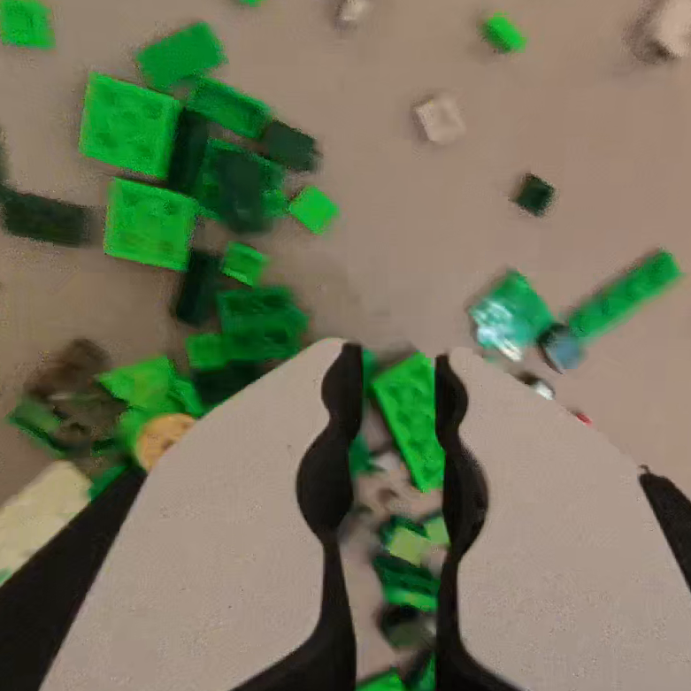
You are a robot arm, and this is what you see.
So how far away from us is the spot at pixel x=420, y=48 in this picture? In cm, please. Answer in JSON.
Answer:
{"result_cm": 16.5}
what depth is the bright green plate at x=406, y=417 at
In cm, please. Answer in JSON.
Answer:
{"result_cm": 17.6}
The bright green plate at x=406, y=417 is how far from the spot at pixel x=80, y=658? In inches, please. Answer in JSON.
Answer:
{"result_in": 4.5}
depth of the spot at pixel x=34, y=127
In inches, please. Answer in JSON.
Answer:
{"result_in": 6.2}
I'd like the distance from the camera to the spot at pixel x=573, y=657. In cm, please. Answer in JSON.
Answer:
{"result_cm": 6.7}
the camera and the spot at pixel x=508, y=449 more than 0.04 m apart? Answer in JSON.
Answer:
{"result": true}
